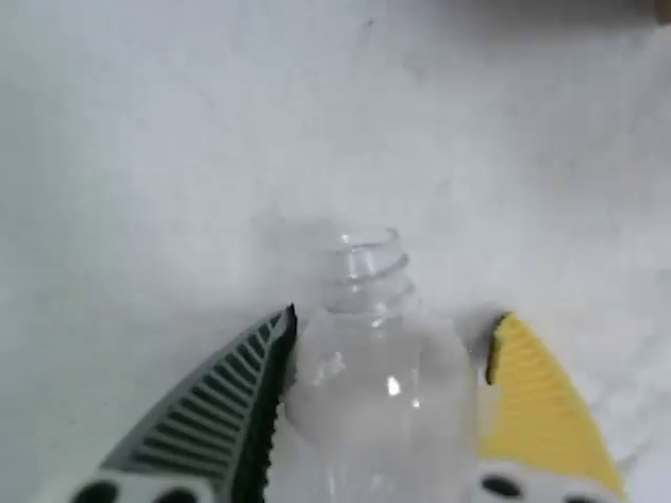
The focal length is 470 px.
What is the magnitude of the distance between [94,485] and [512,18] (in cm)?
12.8

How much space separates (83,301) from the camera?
5.54 inches

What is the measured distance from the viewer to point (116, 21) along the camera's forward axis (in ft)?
0.38

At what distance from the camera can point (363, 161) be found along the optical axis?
12.5cm

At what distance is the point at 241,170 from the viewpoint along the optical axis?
0.13 meters

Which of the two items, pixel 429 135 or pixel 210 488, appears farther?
pixel 429 135

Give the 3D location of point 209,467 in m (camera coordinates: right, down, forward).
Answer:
(-0.022, 0.037, 0.082)

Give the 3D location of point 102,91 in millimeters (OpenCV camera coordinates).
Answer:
(-60, -41, 121)

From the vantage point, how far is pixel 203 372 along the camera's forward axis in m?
0.10

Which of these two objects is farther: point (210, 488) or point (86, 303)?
point (86, 303)

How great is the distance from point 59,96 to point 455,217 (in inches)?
4.24

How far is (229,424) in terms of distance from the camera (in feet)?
0.30

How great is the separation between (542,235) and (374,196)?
0.152ft

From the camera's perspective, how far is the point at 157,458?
8.2 cm

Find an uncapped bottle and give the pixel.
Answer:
(383, 389)

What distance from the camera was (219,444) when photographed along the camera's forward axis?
0.09 metres

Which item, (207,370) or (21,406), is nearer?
(207,370)
